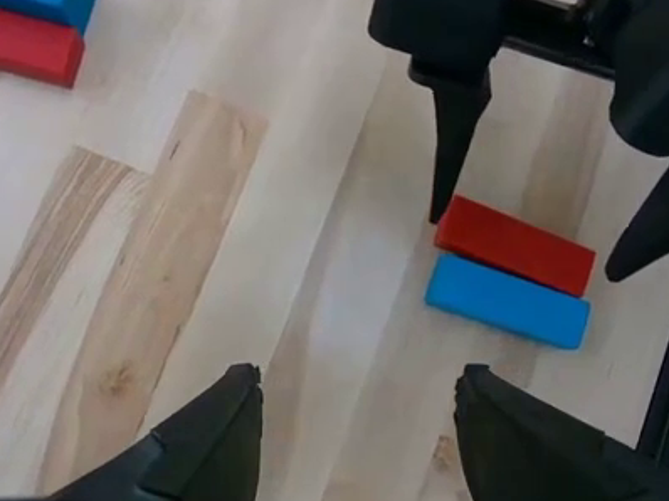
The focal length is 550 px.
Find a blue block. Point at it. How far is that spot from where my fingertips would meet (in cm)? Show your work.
Where the fingertips would meet: pixel (361, 387), depth ≈ 11.0 cm
Blue block: pixel (476, 293), depth ≈ 25.8 cm
Ahead = object depth - fingertip depth = 25.8 - 11.0 = 14.8 cm
Right of the fingertips ≈ 6.8 cm
Down from the fingertips ≈ -1.9 cm
Total distance = √(ahead² + right² + down²) = √(14.8² + 6.8² + (-1.9)²) = 16.4 cm
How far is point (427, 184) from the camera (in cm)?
27.6
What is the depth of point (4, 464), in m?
0.25
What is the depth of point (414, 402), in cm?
26.6
